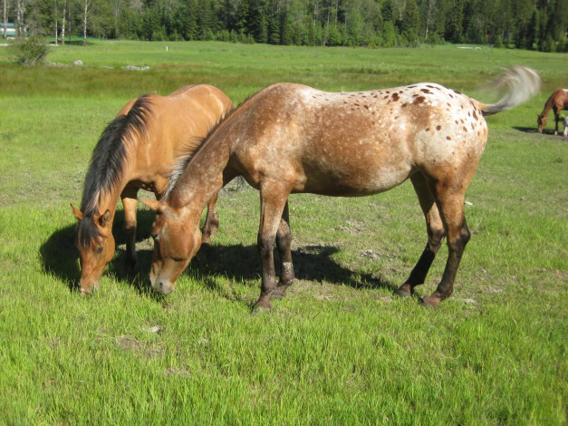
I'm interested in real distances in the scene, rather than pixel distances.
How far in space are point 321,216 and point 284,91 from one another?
366 centimetres

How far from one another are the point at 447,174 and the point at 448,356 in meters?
1.77

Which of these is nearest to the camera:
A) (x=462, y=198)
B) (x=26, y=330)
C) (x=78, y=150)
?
(x=26, y=330)

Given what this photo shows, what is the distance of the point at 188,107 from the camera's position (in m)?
7.13

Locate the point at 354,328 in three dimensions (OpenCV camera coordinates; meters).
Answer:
(0.61, 1.00, 4.16)

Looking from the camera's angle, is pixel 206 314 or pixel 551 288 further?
pixel 551 288

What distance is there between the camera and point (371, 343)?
3957mm

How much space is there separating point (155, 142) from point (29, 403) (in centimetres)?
354

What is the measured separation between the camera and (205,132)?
23.3 ft

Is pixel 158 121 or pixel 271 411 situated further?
pixel 158 121

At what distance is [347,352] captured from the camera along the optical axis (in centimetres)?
372

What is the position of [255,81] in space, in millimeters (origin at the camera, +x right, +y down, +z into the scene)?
(-1924, -8750, 31734)

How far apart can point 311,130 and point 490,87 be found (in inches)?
86.6

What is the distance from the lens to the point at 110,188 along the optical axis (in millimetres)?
4891

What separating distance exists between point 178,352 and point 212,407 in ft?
3.10

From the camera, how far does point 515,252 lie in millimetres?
6551

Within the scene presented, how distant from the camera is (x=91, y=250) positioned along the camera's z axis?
15.4 ft

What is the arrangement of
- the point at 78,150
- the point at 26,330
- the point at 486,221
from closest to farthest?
1. the point at 26,330
2. the point at 486,221
3. the point at 78,150

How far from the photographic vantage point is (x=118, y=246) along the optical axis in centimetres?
705

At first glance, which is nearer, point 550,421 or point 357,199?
point 550,421

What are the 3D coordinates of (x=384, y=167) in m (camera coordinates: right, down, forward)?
(0.99, -0.45, 4.72)

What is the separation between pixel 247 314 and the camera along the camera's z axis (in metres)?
4.60

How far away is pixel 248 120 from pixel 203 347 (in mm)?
2276
